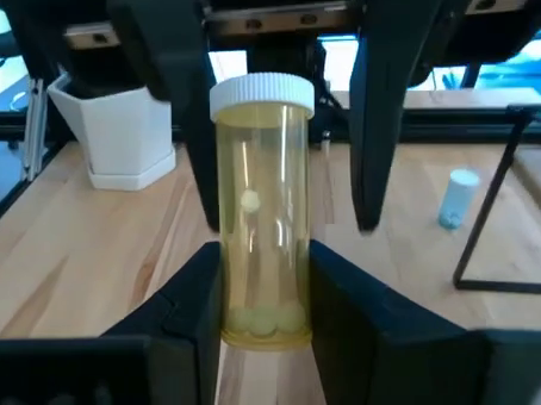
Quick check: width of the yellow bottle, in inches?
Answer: 0.9
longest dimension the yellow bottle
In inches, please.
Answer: 2.5
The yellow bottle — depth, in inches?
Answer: 3.6
